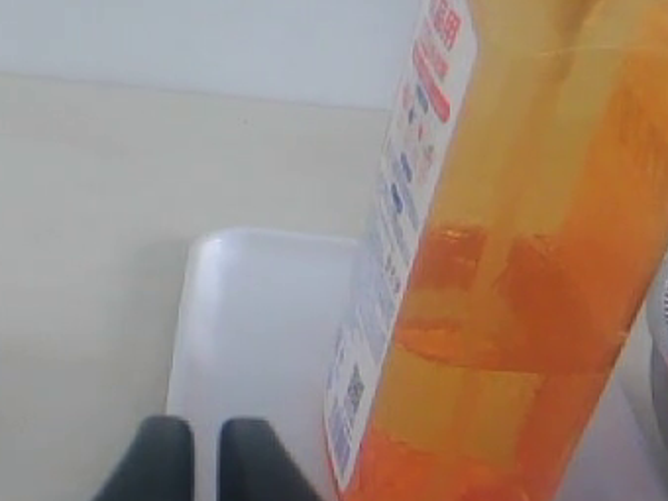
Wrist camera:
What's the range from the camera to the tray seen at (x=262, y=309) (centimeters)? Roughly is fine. 45 cm.
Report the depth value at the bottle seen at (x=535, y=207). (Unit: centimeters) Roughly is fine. 26 cm.
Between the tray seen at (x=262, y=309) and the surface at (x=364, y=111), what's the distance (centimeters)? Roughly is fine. 25 cm.
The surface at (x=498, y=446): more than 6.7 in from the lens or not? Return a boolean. True
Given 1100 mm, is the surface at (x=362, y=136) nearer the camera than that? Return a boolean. True
